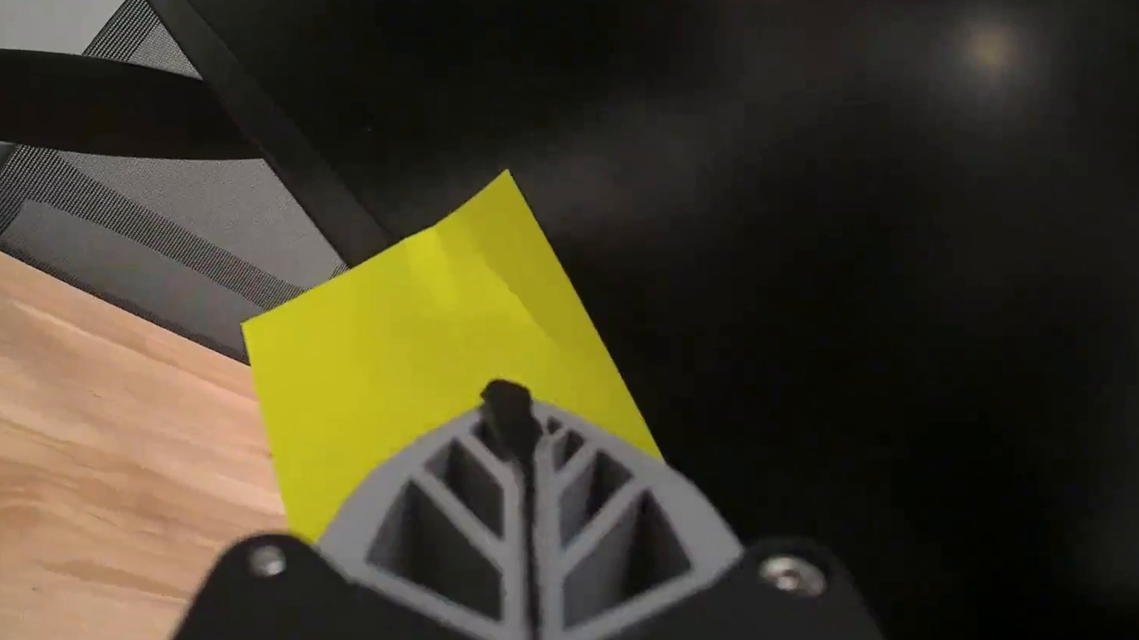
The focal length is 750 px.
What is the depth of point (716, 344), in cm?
13.2
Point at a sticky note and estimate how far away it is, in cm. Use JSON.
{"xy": [381, 354], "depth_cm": 16.4}
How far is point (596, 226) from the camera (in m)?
0.153
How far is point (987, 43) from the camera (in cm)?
12.2
